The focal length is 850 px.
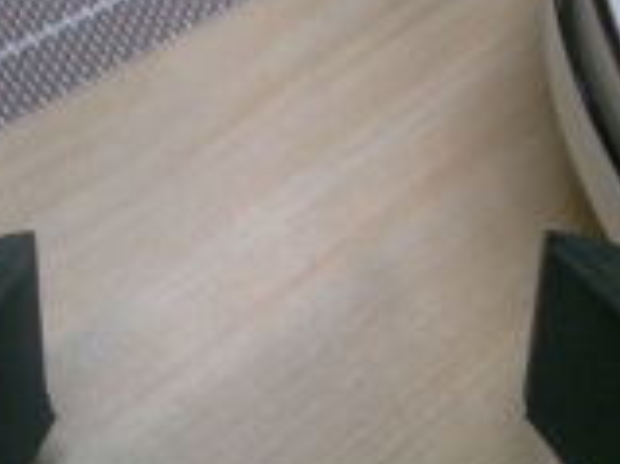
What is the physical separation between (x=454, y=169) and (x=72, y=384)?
74 millimetres

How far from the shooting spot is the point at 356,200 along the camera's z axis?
0.140 metres

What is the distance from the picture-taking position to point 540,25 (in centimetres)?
17.1

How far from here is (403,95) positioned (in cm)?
15.3

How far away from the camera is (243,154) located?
139mm

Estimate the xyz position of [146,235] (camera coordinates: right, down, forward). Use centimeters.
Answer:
(-2.5, 0.1, 12.7)

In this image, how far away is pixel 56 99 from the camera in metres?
0.135

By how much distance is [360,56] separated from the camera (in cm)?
15.6

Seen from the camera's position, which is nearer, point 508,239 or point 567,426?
point 567,426

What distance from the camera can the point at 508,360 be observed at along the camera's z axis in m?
0.132

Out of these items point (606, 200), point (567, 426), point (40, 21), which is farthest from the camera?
point (40, 21)

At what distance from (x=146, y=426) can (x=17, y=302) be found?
37 mm

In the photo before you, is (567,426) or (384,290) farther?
(384,290)

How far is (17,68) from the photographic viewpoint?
0.446ft

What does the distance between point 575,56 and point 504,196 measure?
33mm

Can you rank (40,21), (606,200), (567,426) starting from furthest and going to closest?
1. (40,21)
2. (606,200)
3. (567,426)

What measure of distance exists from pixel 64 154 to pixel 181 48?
0.030 m

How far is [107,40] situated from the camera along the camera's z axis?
0.143m

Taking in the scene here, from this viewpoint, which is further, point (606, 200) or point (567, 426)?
point (606, 200)

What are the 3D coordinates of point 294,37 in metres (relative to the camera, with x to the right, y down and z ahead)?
(-0.003, -0.035, 0.154)

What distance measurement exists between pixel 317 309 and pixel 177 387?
0.081 ft

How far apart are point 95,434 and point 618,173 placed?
7.6 centimetres

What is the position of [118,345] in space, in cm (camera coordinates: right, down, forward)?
(-2.7, 1.6, 11.7)
